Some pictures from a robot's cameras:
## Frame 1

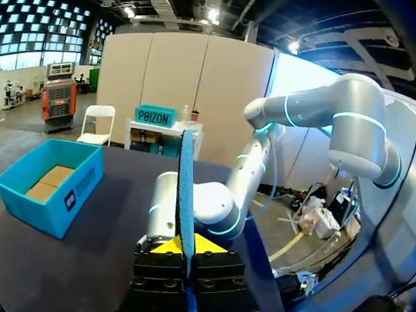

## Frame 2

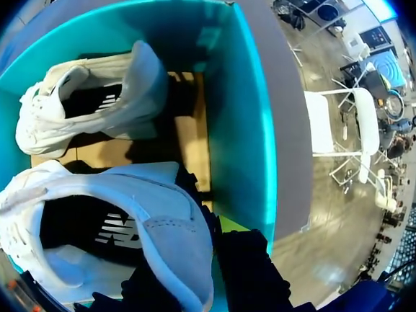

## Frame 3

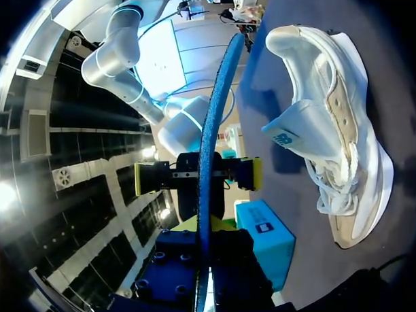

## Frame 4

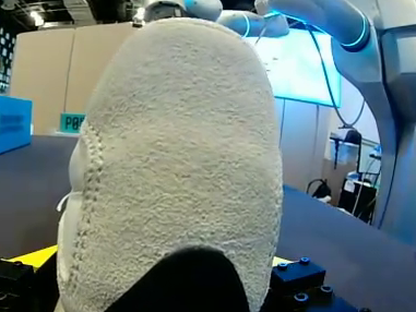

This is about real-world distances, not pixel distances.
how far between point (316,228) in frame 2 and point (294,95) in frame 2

Straight line: 1.85 metres.

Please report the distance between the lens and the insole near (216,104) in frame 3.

Roughly 0.07 metres from the viewpoint.

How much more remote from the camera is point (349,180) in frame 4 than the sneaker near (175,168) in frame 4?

Estimated 2.12 metres.

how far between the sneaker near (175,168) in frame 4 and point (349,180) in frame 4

Somewhere around 2.64 metres.

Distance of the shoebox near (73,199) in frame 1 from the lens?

Around 0.38 metres.

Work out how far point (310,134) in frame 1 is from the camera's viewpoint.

About 2.09 metres.

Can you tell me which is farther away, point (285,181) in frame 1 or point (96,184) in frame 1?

My answer is point (285,181) in frame 1.

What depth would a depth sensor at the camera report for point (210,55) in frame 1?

Point (210,55) in frame 1 sits about 1.79 metres away.

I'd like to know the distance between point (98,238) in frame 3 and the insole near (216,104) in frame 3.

I get 4.55 metres.

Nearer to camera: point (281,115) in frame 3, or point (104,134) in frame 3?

The closer one is point (281,115) in frame 3.

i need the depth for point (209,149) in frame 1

2.24 metres from the camera.

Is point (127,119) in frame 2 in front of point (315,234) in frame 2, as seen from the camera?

Yes.

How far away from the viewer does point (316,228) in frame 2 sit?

It's about 1.34 metres away.

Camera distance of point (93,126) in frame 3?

About 3.14 metres.

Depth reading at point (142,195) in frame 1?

Around 0.59 metres.

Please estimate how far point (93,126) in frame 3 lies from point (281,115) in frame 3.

Around 4.62 metres, point to point.

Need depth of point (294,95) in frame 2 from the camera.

0.27 metres from the camera.

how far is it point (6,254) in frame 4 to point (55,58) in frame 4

roughly 2.61 metres

